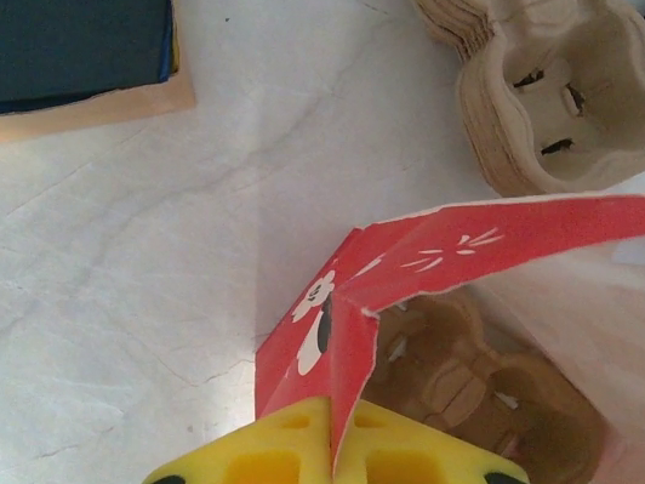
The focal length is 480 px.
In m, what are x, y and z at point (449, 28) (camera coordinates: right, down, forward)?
(0.075, -0.127, 0.281)

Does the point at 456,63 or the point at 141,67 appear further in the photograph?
the point at 456,63

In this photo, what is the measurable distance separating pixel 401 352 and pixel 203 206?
0.166m

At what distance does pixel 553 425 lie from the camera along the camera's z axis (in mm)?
301

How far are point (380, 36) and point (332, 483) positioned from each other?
0.326m

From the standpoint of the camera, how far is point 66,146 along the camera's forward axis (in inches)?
12.04

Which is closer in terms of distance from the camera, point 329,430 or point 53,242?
point 329,430

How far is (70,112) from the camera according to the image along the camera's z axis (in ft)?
0.885

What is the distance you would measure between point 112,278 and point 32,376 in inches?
3.09

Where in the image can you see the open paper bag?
(492, 233)

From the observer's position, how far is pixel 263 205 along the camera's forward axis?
0.321m

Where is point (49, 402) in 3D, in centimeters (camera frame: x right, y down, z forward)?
(-17.4, 10.2, 30.1)

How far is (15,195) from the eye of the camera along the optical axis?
30.1cm

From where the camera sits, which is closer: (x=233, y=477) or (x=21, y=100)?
(x=233, y=477)

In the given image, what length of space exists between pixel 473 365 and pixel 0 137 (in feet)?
1.057

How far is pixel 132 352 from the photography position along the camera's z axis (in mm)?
308

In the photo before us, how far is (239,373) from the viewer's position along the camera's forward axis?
0.316 meters

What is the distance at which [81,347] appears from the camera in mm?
305
